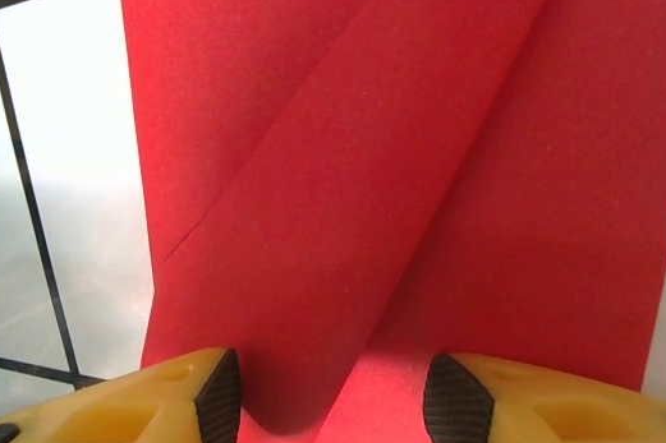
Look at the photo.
Along where the gripper points, the separation between its tips and the red paper near (290,204) is 0.4 in.
In this camera frame, the fingers aim at the red paper near (290,204) once they move up.
In the left-right direction, the red paper near (290,204) is displaced from the claw by 0.4 in to the left.
